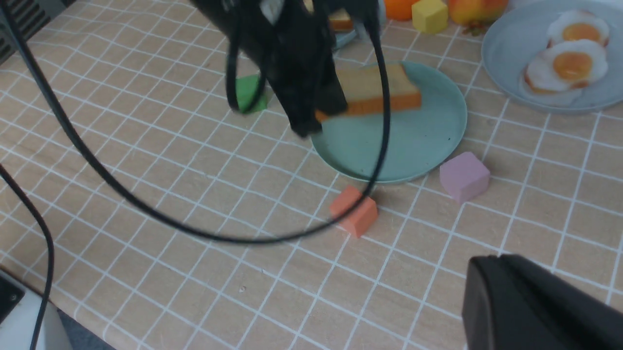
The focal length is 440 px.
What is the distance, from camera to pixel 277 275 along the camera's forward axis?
48.1 centimetres

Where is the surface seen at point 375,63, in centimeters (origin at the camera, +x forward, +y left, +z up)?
(61.2, -7.6, 16.6)

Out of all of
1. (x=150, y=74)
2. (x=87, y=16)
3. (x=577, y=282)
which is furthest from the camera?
(x=87, y=16)

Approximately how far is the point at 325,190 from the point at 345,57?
0.23 meters

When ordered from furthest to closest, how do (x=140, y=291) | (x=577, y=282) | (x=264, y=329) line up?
1. (x=140, y=291)
2. (x=264, y=329)
3. (x=577, y=282)

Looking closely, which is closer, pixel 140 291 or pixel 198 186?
pixel 140 291

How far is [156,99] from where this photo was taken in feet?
2.22

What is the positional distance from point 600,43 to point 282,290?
473mm

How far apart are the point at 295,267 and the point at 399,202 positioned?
137 mm

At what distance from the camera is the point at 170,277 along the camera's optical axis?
0.51m

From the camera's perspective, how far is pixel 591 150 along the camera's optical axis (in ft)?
1.57

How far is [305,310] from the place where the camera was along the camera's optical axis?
17.88 inches

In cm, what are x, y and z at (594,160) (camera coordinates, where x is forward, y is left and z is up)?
(47.0, -29.0, 2.4)

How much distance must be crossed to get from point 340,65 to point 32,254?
0.48 m

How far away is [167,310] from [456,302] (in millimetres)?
307

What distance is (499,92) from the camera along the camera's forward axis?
0.55 metres

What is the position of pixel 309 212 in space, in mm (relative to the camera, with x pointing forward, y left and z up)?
(515, 13, -34)

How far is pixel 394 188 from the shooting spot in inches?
19.96

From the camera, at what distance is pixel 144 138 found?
638 millimetres

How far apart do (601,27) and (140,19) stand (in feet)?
2.39

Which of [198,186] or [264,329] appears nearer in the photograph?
[264,329]

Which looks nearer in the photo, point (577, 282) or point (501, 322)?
point (501, 322)

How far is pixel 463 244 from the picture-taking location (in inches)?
17.84
